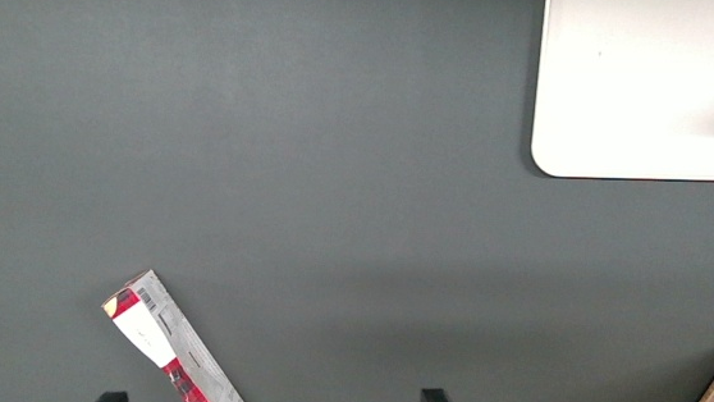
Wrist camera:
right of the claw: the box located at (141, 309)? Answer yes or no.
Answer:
No.
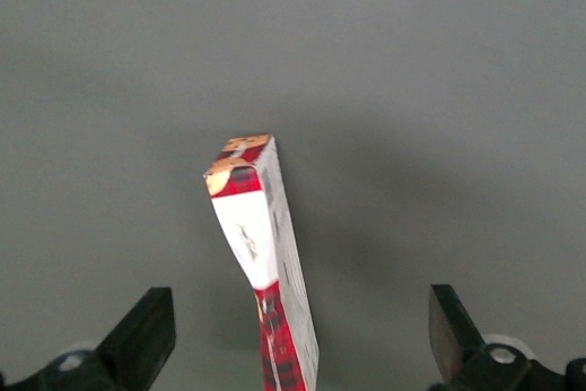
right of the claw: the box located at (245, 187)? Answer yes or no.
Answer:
No.
